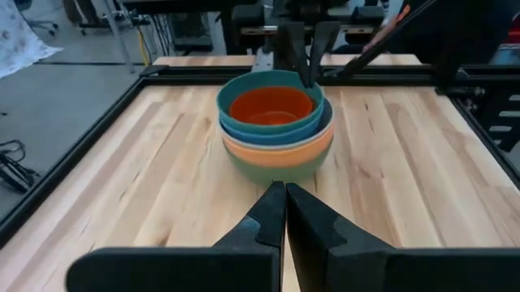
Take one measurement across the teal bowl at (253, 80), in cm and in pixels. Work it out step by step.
Physical size ≈ 14.7 cm
Opposite edges: (217, 102), (322, 102)
Size in pixels = 322 - 217 = 105 px
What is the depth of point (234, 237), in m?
0.062
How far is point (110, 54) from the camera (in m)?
3.341
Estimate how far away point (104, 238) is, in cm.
36.2
